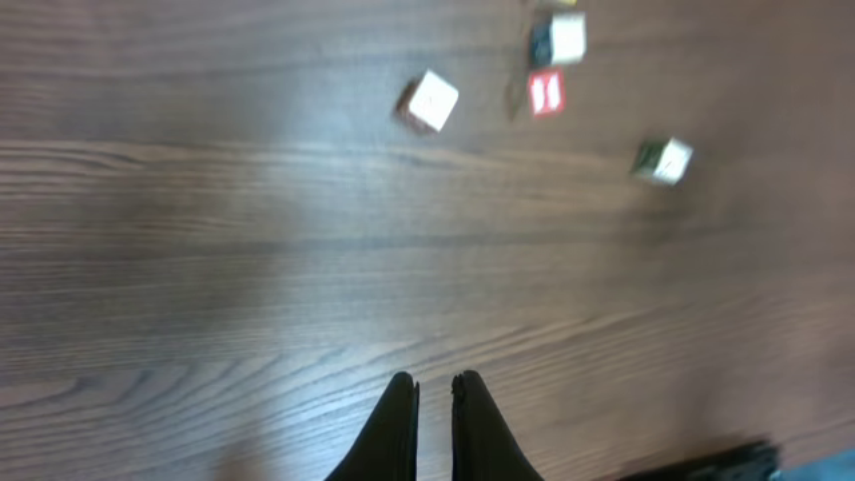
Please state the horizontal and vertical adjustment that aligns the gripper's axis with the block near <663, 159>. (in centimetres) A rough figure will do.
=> Right by 22cm and down by 4cm.
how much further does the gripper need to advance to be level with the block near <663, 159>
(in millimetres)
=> Roughly 322mm.
